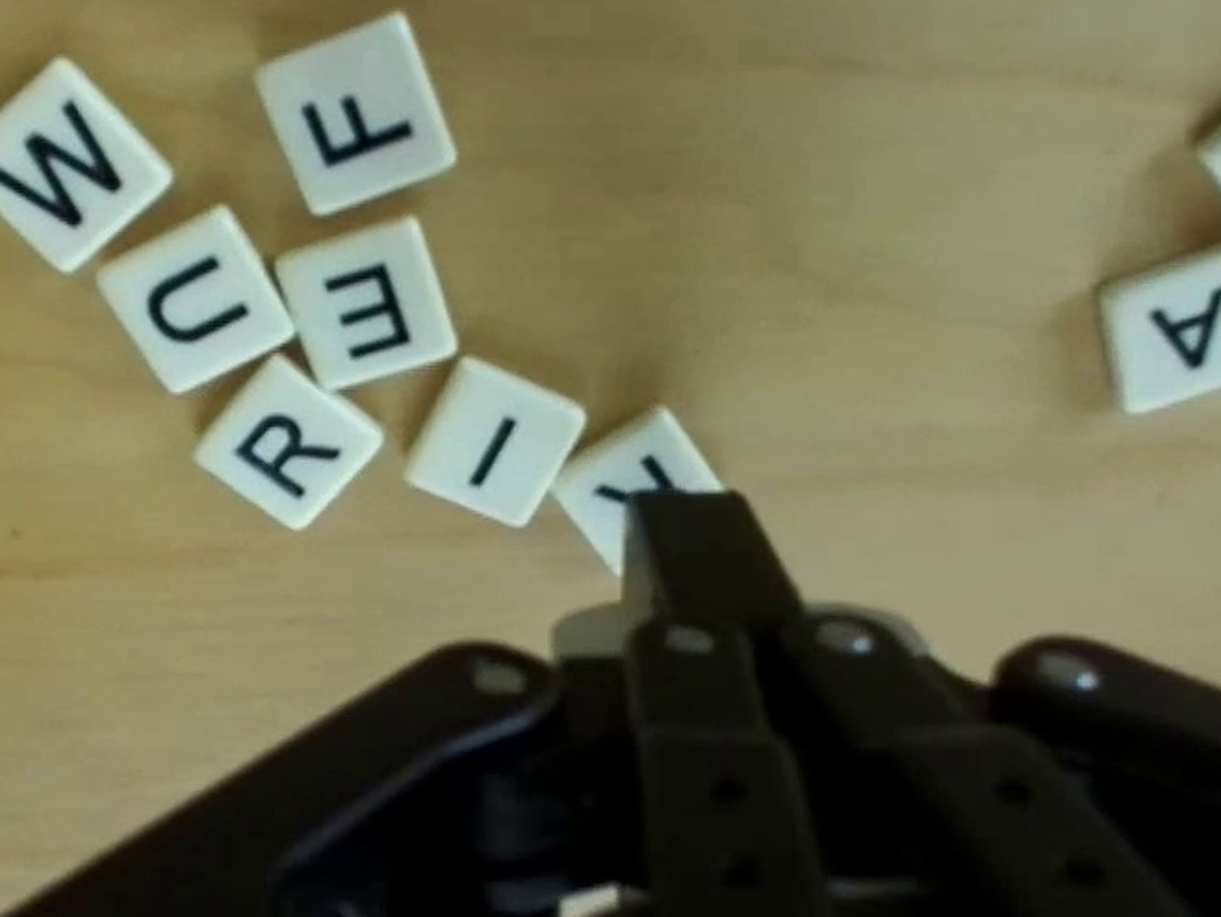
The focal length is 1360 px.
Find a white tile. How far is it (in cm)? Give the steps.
Pixel: (346, 88)
Opposite edges: (326, 39), (385, 191)
Apparent size = √((385 - 326)² + (191 - 39)²) = 163 px
True size ≈ 1.9 cm
Distance = focal length × true size / apparent size = 1360 × 1.9 / 163 = 15.9 cm
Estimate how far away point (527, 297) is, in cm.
17.3
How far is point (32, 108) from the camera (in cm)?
15.6
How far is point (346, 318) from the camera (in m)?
0.168
